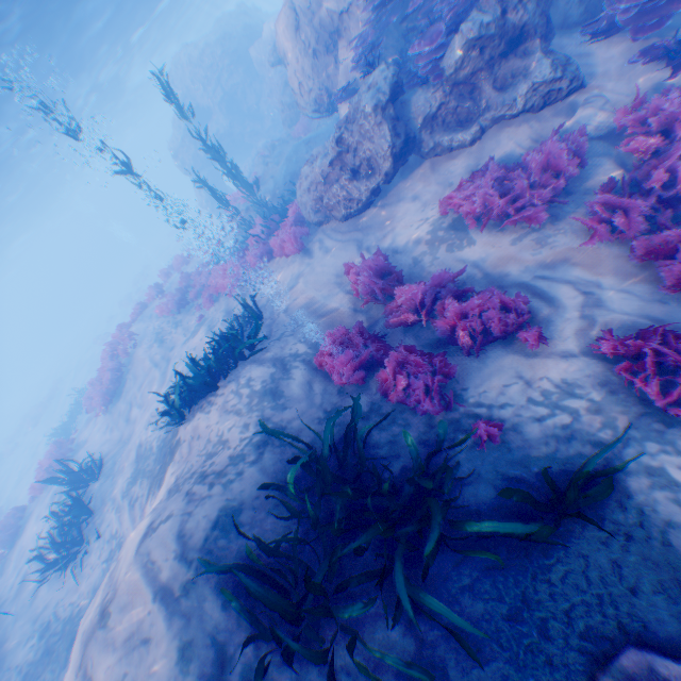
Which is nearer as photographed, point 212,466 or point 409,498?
point 409,498

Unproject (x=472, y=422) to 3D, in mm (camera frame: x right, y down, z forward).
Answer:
(1619, 1008, 4160)

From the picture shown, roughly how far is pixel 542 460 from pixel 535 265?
3.35 metres

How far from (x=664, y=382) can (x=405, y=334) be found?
353cm

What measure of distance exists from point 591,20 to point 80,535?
60.5 feet

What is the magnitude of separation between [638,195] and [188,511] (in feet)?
26.8

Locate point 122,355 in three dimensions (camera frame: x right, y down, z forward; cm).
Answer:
(-1009, 72, 1578)

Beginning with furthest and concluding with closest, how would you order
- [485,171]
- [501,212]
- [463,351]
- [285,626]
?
[485,171] → [501,212] → [463,351] → [285,626]

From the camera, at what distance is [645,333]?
3.91 m

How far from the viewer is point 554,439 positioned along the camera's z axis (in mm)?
3764

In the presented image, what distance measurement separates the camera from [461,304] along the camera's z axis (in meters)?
5.41

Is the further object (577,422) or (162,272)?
(162,272)

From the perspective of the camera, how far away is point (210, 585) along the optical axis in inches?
146

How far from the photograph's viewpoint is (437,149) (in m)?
8.22

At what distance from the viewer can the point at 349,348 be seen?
5.67m

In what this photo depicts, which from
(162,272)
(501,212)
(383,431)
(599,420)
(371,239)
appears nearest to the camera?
(599,420)

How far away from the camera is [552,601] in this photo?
9.79 feet

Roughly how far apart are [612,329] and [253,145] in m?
30.4

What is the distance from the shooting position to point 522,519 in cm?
346

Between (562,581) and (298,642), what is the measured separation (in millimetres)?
2454

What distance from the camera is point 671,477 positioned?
319 centimetres

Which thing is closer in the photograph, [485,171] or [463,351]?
[463,351]

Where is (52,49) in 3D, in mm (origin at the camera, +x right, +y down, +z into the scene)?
(-14661, -14823, 17344)
